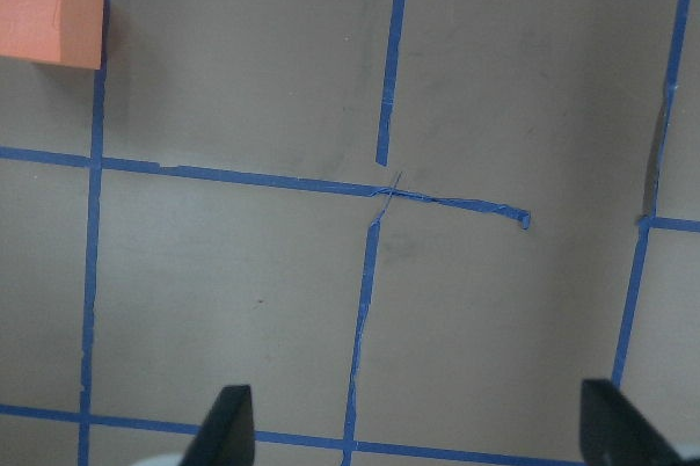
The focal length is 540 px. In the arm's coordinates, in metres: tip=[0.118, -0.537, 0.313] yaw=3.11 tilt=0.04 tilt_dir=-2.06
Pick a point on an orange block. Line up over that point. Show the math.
Orange block: pixel (50, 13)
Going straight down, the gripper lands at: (384, 241)
Gap right in the image ≈ -0.242 m
Gap up in the image ≈ 0.184 m
Image right, in the arm's axes = (cos(yaw), sin(yaw)) = (cos(3.11), sin(3.11)) = (-1.000, 0.032)
Image up, in the arm's axes = (-sin(yaw), cos(yaw)) = (-0.032, -1.000)
Move = gap right × image right + gap up × image up = -0.242 × (-1.000, 0.032) + 0.184 × (-0.032, -1.000) = (0.236, -0.192) m
New position = tip + move = (0.118, -0.537) + (0.236, -0.192) = (0.354, -0.729) m
Length of the move = √(0.236² + (-0.192)²) = 0.304 m
Lined up before the move (within 0.02 m)? 0.304 ≥ 0.02, so no
